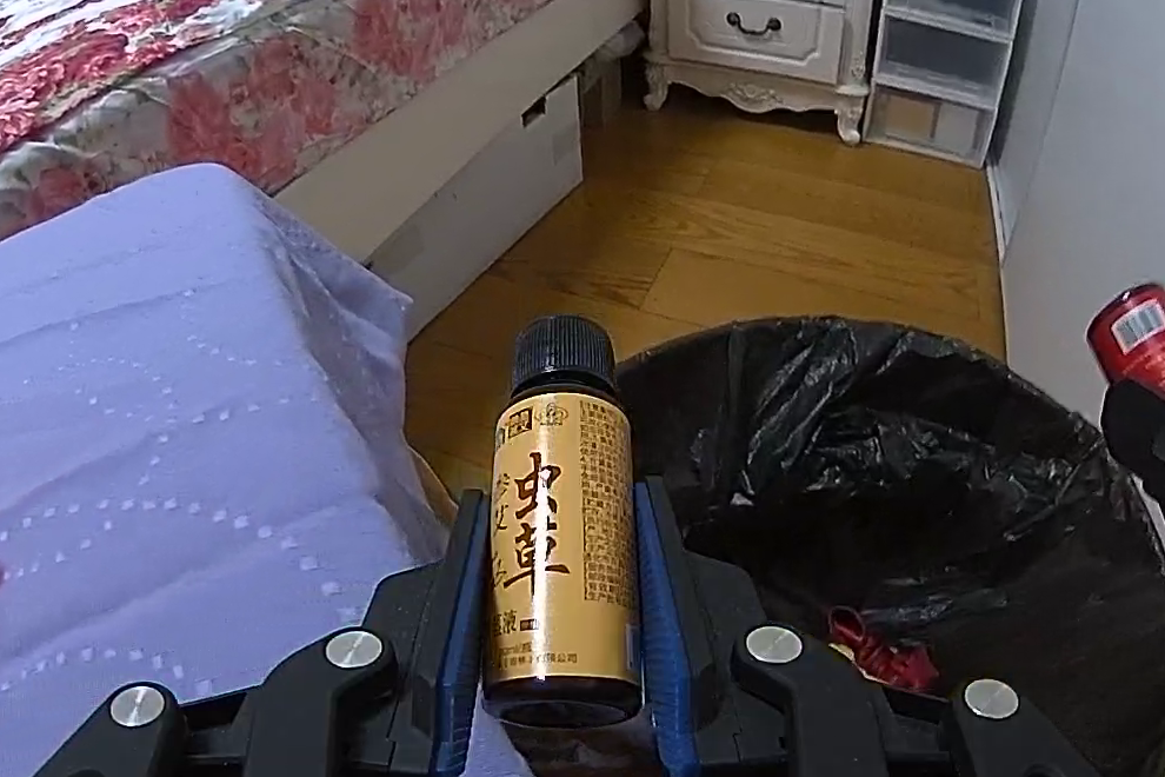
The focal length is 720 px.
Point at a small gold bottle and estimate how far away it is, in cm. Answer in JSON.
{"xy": [560, 543], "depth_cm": 10.0}
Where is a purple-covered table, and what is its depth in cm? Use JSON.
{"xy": [105, 390], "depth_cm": 20.1}
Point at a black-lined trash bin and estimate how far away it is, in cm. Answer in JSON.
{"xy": [964, 460], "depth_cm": 27.9}
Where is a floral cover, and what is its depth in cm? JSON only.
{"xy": [222, 48], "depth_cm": 60.7}
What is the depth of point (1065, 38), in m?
0.926
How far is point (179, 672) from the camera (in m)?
0.132
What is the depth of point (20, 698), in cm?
12.2
